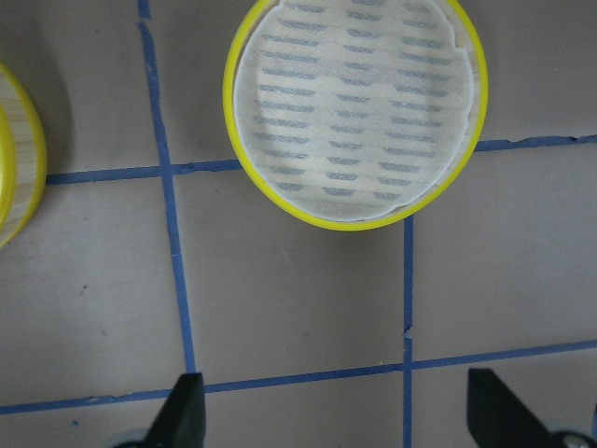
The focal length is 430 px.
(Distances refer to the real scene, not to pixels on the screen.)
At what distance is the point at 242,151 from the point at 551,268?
362mm

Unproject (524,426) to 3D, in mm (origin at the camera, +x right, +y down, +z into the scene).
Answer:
(57, 52, 110)

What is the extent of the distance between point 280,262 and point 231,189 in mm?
90

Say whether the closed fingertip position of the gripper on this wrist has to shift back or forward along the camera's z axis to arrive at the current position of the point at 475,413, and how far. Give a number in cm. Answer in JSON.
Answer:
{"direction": "back", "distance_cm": 2.0}

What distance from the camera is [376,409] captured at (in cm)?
49.7

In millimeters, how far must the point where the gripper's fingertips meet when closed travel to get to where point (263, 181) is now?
228

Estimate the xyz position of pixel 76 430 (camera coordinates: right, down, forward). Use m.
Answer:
(-0.244, 0.225, 0.470)

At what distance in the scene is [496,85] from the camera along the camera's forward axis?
1.404 feet

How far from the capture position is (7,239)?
40.1cm

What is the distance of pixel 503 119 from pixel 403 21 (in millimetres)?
145

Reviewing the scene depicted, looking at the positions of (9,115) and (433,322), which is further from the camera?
(433,322)

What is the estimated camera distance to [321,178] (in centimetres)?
40.6

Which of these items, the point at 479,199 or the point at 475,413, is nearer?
the point at 475,413

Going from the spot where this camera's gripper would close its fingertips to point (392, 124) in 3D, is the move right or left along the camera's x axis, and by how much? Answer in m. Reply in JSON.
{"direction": "right", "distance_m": 0.073}

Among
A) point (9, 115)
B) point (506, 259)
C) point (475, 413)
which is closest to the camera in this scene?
point (475, 413)

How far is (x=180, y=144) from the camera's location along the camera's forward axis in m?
0.412

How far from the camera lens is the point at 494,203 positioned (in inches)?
17.88

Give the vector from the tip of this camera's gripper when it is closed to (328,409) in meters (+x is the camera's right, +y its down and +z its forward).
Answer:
(0.020, 0.152, 0.331)

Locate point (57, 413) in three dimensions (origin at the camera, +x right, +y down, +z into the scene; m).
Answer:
(-0.261, 0.203, 0.463)

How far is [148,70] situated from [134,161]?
0.084 meters

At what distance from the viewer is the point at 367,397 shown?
0.492 m

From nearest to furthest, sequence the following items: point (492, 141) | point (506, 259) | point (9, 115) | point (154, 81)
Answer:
point (9, 115)
point (154, 81)
point (492, 141)
point (506, 259)

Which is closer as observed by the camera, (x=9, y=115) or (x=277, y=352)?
(x=9, y=115)

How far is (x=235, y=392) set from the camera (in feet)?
1.561

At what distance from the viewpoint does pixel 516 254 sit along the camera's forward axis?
18.45 inches

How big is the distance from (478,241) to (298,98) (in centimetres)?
24.2

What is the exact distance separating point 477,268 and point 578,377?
0.653 ft
